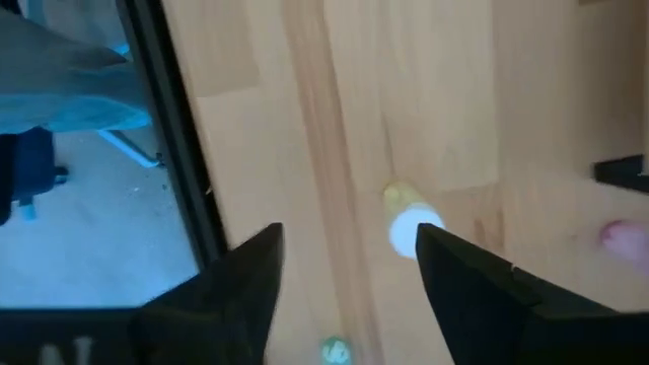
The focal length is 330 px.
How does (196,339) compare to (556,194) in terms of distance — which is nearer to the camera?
(196,339)

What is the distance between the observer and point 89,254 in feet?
3.955

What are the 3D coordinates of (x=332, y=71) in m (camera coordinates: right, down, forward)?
(0.006, -0.069, 0.203)

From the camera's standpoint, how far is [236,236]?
0.238 meters

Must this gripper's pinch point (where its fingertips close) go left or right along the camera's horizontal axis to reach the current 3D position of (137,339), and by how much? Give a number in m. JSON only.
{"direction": "left", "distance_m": 0.031}

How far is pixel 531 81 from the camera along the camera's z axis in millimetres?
196

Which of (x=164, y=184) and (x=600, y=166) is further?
(x=164, y=184)

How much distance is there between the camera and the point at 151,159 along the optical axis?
100.5cm

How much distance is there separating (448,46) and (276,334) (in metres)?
0.238

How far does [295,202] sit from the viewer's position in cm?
22.8

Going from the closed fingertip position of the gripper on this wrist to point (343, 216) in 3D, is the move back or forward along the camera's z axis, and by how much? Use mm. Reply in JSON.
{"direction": "forward", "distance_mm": 119}

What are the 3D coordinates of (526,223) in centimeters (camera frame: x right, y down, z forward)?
(13.6, 2.7, 22.0)

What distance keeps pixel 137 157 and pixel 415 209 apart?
104.9 cm

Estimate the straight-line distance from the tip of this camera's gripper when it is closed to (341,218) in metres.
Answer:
0.120

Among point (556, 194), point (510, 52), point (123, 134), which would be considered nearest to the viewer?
point (510, 52)

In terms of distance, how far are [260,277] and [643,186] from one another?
8.19 inches

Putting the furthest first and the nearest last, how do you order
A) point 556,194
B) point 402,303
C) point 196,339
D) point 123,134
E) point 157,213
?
point 157,213, point 123,134, point 402,303, point 556,194, point 196,339

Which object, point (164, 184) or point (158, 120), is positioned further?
point (164, 184)

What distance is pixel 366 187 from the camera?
0.221 meters

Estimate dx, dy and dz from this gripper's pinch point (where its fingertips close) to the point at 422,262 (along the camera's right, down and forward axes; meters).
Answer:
(0.021, 0.007, -0.004)

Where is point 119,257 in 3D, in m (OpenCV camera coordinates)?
(-0.745, 0.269, 1.199)

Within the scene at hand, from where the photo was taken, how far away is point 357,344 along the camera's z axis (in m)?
0.256

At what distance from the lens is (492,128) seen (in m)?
0.205

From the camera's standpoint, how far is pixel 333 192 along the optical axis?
0.224 meters

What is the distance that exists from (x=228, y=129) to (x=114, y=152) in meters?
1.067

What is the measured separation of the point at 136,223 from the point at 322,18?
1182mm

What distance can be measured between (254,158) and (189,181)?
0.047 meters
